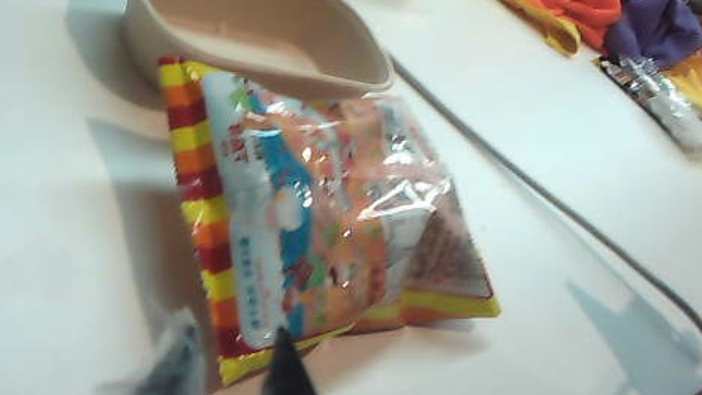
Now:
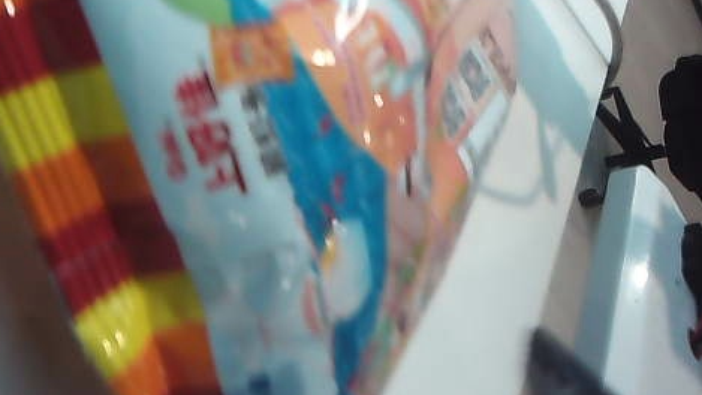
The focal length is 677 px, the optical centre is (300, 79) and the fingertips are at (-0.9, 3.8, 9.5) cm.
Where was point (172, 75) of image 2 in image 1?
[229, 123]
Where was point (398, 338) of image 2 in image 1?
[331, 283]
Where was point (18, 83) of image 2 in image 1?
[183, 126]
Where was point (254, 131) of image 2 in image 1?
[253, 143]
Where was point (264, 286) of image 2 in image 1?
[250, 199]
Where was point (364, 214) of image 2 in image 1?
[299, 188]
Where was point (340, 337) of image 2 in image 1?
[284, 238]
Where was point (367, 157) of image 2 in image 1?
[303, 167]
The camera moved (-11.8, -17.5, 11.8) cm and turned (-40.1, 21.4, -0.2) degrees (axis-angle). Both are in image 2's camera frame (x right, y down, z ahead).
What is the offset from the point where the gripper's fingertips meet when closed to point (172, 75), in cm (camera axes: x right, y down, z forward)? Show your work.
Same point in image 1: (229, 123)
Lens distortion: small
Without the rotation = (229, 123) rotated by (40.1, -21.4, 0.2) degrees = (-122, -464)
Parallax in y = -464 - 75 = -539 px
Pixels from centre = -464 - 79 = -543 px
Depth = (focal length × move down - pixels from centre × move ahead) / parallax = (677 × (-17.5) - (-543) × 11.8) / (-539) = (-11847.5 - (-6407.4)) / (-539) = -5440.1 / (-539) = 10.1 cm
Right of the camera = (x - centre x) × depth / focal length = (172 - 300) × 10.1 / 677 = -1.9 cm
Down from the camera = (y - centre y) × depth / focal length = (75 - 79) × 10.1 / 677 = -0.1 cm
Offset = (right, down, depth) - fingertips = (-1.9, -0.1, 10.1) - (-0.9, 3.8, 9.5) = (-1.0, -3.9, 0.6) cm
Would the fingertips close on that exact spot? no
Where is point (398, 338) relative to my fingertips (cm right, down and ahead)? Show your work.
Same point in image 1: (331, 283)
Lens distortion: small
Without the rotation = (331, 283) rotated by (40.1, -21.4, 0.2) degrees = (54, -223)
Parallax in y = -223 - 338 = -561 px
Pixels from centre = -223 - 79 = -302 px
Depth = (focal length × move down - pixels from centre × move ahead) / parallax = (677 × (-17.5) - (-302) × 11.8) / (-561) = (-11847.5 - (-3563.6)) / (-561) = -8283.9 / (-561) = 14.8 cm
Right of the camera = (x - centre x) × depth / focal length = (398 - 300) × 14.8 / 677 = 2.1 cm
Down from the camera = (y - centre y) × depth / focal length = (338 - 79) × 14.8 / 677 = 5.7 cm
Offset = (right, down, depth) - fingertips = (2.1, 5.7, 14.8) - (-0.9, 3.8, 9.5) = (3.0, 1.9, 5.3) cm
Would the fingertips close on that exact spot? no
